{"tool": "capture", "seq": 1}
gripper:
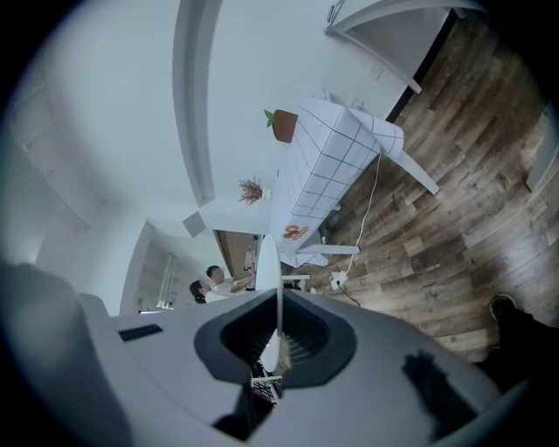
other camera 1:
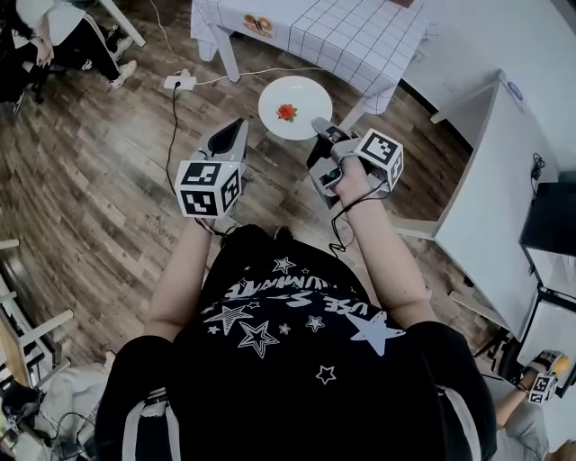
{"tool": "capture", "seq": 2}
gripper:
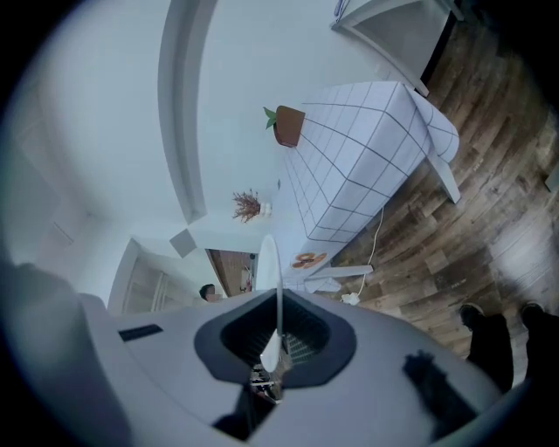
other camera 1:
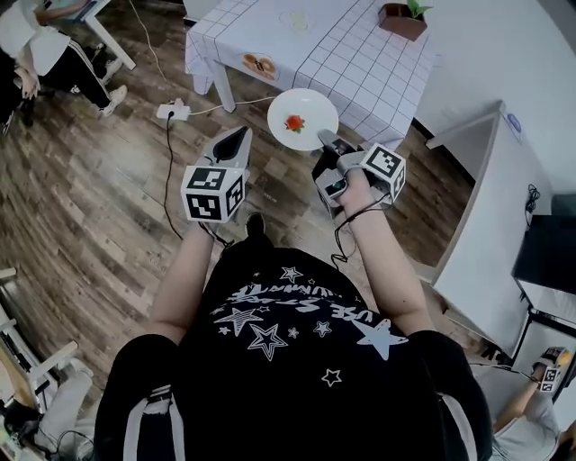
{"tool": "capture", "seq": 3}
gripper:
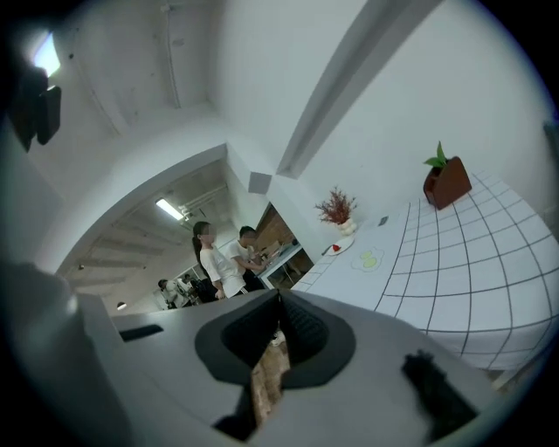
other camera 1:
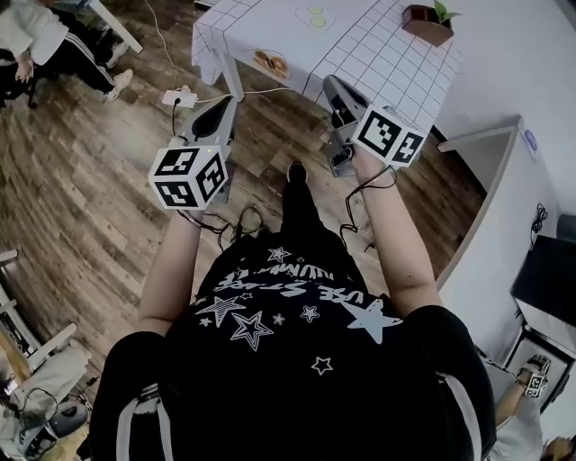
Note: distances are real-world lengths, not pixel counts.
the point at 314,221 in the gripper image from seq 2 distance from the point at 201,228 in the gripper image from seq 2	1.16 m.
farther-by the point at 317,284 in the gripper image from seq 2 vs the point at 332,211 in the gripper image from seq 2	0.41 m.
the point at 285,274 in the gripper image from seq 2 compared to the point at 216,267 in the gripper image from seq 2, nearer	The point at 285,274 in the gripper image from seq 2.
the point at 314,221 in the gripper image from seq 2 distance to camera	0.33 m.
